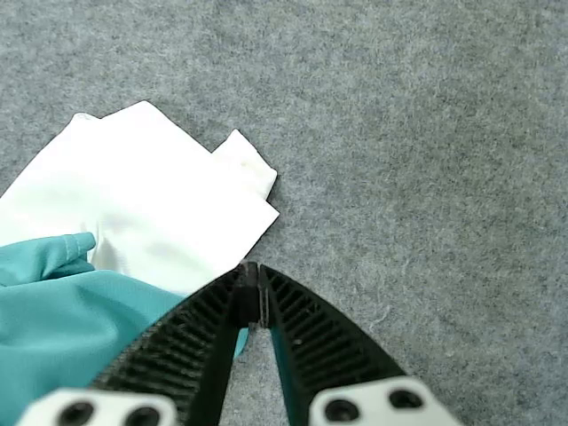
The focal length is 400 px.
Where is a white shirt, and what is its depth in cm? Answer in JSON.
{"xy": [152, 209], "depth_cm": 23.3}
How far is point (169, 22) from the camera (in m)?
0.245
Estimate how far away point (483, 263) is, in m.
0.246
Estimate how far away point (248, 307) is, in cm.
12.2
